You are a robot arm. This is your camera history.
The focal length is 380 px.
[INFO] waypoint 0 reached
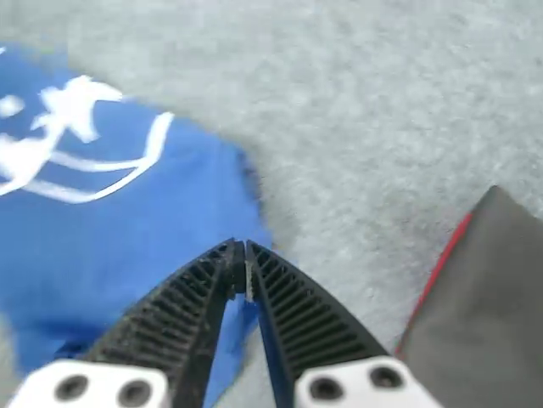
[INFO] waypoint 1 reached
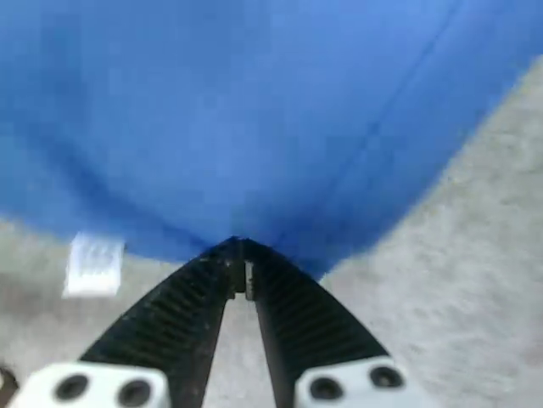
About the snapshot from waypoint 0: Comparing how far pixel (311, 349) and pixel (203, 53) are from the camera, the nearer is pixel (311, 349).
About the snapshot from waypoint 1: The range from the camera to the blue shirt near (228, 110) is 0.12 meters.
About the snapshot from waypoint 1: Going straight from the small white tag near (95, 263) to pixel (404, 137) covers 0.13 meters.
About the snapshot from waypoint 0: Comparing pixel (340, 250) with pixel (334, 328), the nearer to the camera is pixel (334, 328).
